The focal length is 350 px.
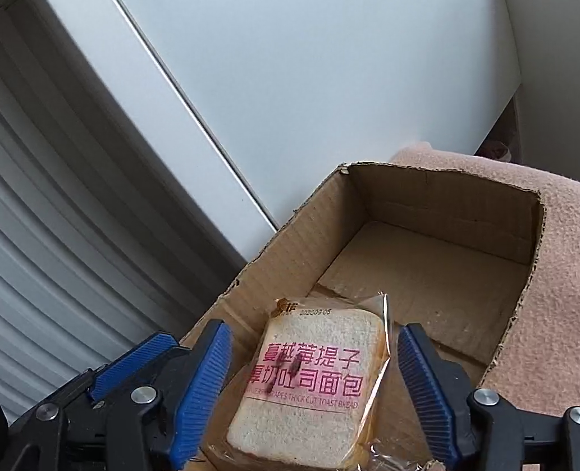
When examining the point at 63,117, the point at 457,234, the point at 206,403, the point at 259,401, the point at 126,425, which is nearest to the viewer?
the point at 126,425

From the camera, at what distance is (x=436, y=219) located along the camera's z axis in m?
0.244

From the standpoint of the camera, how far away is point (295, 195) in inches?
12.17

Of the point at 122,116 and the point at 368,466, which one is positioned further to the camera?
the point at 122,116

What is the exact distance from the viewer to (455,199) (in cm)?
21.8

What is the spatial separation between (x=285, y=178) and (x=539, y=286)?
0.220 m

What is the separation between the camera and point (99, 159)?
1.013 ft

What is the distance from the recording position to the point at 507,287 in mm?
196

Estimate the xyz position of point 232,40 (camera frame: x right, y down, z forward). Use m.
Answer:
(-0.045, -0.147, 0.229)

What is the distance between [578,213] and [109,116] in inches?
13.91

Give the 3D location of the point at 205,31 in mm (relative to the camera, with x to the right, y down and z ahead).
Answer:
(-63, -147, 215)

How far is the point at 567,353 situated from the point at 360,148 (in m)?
0.268

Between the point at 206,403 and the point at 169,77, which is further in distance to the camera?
the point at 169,77

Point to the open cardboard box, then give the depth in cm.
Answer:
(450, 177), 21.0 cm

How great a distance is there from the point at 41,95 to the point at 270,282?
28.6 centimetres

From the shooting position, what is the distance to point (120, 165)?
1.059 feet

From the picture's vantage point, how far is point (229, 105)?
9.72 inches

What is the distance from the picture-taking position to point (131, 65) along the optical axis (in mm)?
188
